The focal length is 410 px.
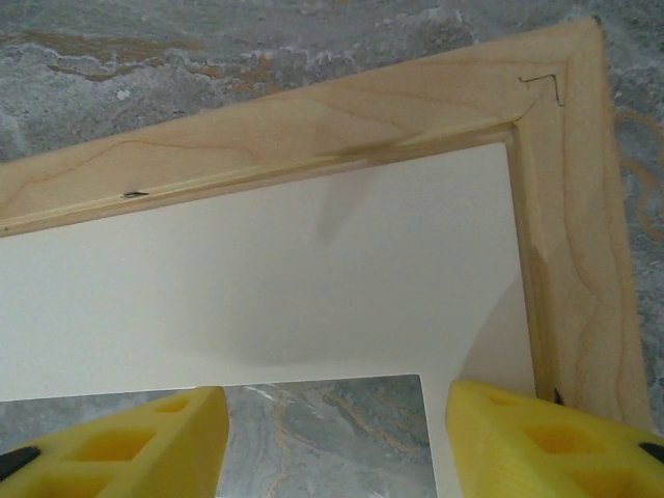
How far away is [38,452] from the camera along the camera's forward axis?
64mm

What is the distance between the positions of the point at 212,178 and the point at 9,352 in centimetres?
8.7

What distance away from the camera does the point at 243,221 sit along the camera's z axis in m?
0.102

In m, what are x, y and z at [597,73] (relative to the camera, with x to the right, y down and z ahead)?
(0.054, -0.036, 0.081)

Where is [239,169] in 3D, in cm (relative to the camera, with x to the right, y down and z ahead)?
(-2.3, -2.0, 9.9)

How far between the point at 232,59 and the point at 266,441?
10.4 centimetres

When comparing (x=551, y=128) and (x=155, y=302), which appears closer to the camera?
(x=551, y=128)

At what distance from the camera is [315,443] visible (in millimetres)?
110

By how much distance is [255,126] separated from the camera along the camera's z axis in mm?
98

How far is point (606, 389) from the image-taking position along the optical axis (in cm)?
8.3

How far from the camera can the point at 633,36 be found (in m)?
0.085

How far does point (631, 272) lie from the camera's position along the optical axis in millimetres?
81

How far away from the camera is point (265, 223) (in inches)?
3.97

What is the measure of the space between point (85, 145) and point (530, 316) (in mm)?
123

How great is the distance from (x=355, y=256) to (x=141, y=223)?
59mm

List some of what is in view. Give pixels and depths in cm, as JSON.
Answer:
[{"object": "cream mat", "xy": [260, 280], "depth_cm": 10.2}]
